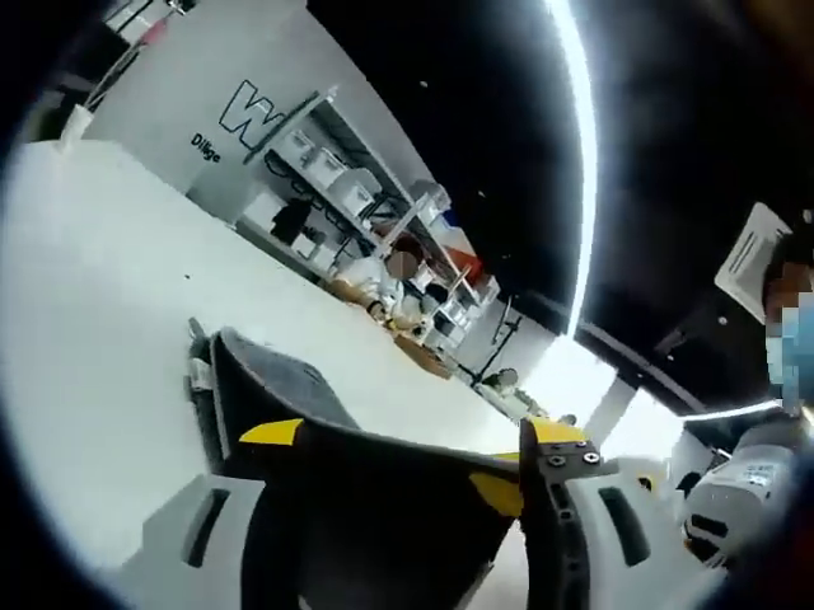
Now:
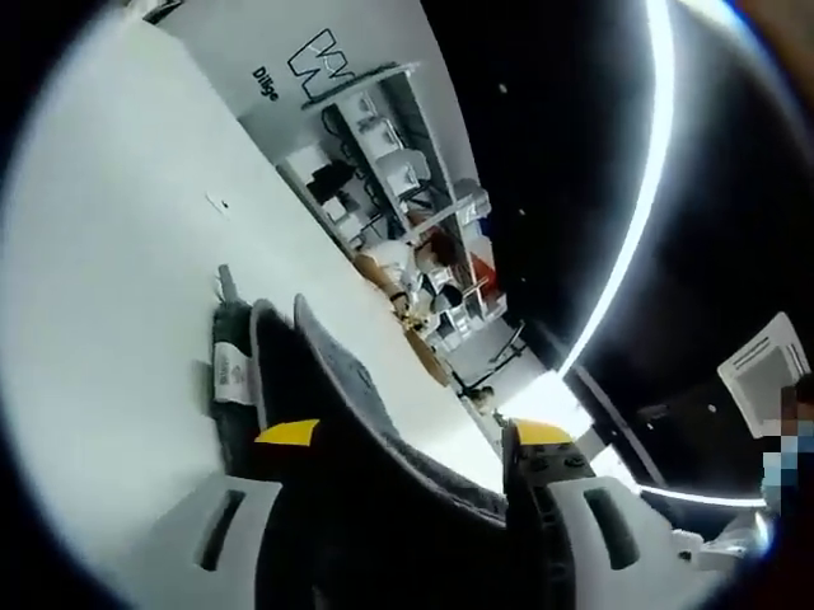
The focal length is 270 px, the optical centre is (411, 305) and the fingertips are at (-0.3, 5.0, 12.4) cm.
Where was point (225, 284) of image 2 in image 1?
[195, 328]
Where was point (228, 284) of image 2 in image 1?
[197, 328]
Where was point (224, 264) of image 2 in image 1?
[192, 317]
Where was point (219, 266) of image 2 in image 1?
[189, 319]
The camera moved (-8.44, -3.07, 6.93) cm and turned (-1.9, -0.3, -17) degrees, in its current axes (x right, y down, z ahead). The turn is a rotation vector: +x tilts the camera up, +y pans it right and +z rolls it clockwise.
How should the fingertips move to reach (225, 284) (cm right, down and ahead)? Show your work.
In image 1: (195, 328)
Lens distortion: too large to triangulate
Depth by eye ≈ 16.4 cm
Right of the camera ≈ -13.7 cm
Down from the camera ≈ -1.6 cm
From the fingertips = (right, down, depth) - fingertips = (-13.7, -1.6, 16.4) - (-0.3, 5.0, 12.4) = (-13.4, -6.6, 4.0) cm
Between the fingers? no
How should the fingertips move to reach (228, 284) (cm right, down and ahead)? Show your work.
In image 1: (197, 328)
Lens distortion: too large to triangulate
Depth by eye ≈ 16.5 cm
Right of the camera ≈ -13.5 cm
Down from the camera ≈ -1.6 cm
From the fingertips = (right, down, depth) - fingertips = (-13.5, -1.6, 16.5) - (-0.3, 5.0, 12.4) = (-13.2, -6.6, 4.1) cm
Between the fingers? no
